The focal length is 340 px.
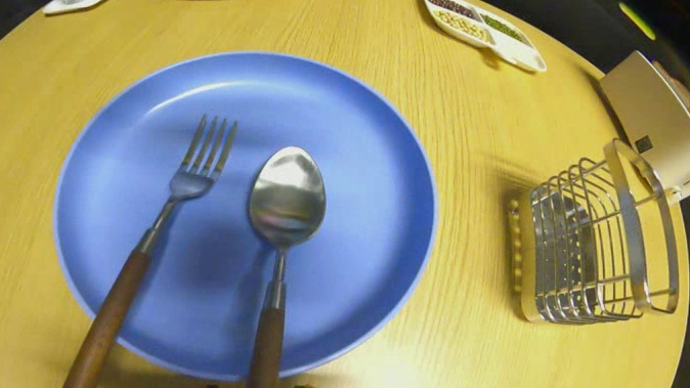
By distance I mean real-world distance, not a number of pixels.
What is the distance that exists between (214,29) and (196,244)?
241 mm

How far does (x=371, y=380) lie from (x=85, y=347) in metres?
0.145

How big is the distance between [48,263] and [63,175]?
6.8 cm

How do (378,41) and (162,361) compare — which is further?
(378,41)

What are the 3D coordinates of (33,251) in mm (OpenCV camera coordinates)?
(-196, 30, 143)

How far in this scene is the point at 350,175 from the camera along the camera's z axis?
0.200m

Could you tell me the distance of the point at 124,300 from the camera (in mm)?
119

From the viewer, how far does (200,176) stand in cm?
17.8

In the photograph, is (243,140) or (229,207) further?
(243,140)

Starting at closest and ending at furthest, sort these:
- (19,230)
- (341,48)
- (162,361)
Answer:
(162,361) < (19,230) < (341,48)

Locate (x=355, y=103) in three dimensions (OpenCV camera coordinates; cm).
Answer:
(1.0, -6.7, 21.3)

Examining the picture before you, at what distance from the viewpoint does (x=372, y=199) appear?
19.4cm

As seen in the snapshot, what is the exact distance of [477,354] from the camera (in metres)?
0.172

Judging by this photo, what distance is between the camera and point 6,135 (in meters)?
0.178

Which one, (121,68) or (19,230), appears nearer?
(19,230)

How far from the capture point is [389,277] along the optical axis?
0.165 metres

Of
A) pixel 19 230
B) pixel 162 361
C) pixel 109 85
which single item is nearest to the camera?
pixel 162 361

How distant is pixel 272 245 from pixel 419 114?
0.530 feet

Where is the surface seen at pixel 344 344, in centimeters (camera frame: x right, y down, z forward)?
(0.2, 7.6, 13.6)

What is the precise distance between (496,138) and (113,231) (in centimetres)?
28.5

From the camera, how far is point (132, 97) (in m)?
0.176

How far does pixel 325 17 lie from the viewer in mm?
301

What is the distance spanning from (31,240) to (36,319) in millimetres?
63
